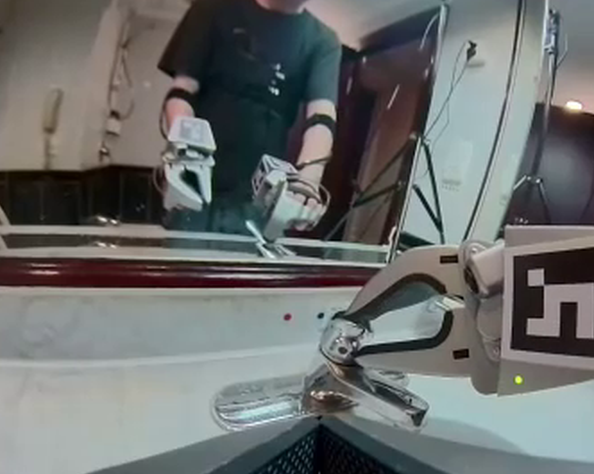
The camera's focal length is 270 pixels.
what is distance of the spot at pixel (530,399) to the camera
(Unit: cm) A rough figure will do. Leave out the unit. 31
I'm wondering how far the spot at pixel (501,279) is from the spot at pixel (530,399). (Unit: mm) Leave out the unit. 410
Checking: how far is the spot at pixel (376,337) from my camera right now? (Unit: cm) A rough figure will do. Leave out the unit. 44
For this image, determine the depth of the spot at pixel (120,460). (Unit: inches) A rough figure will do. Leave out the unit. 6
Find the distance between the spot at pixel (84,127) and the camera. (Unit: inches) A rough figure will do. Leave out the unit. 52
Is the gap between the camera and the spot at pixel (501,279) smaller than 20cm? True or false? True
